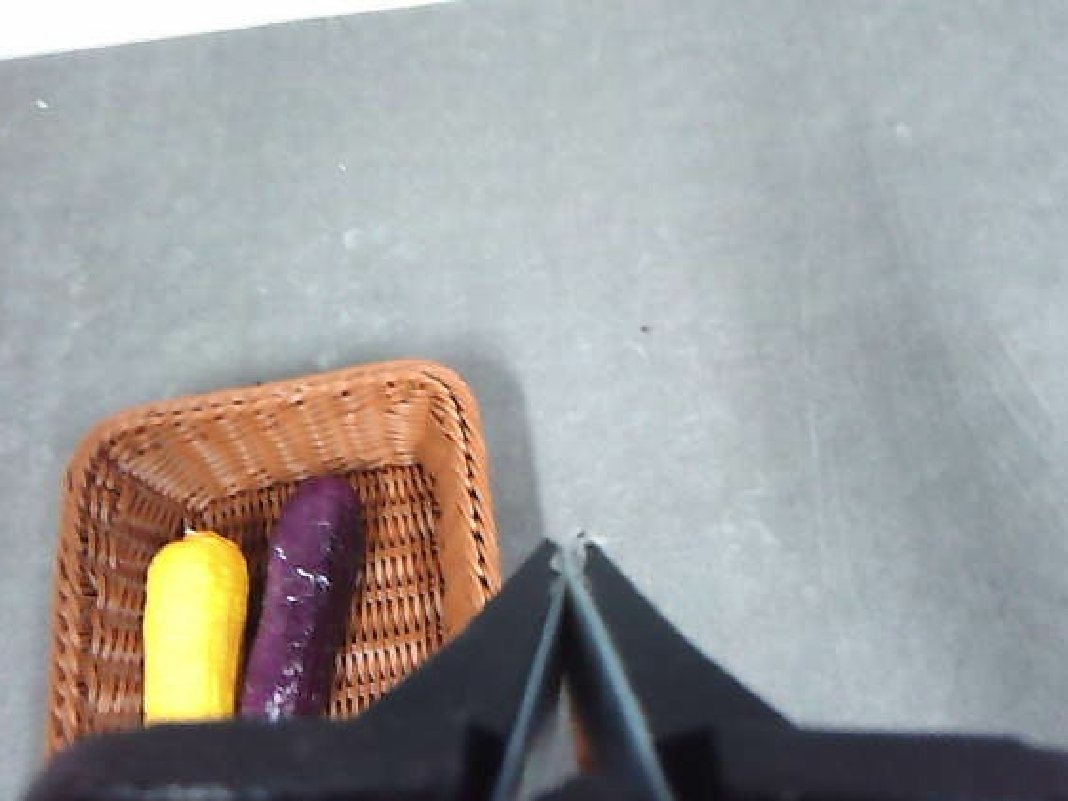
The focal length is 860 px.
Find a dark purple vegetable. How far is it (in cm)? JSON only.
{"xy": [318, 533], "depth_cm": 39.0}
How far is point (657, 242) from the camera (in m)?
0.520
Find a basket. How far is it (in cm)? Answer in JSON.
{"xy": [216, 461], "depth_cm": 42.4}
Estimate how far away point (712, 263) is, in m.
0.513
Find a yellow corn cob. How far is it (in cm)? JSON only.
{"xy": [195, 609], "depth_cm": 37.8}
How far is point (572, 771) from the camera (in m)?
0.211
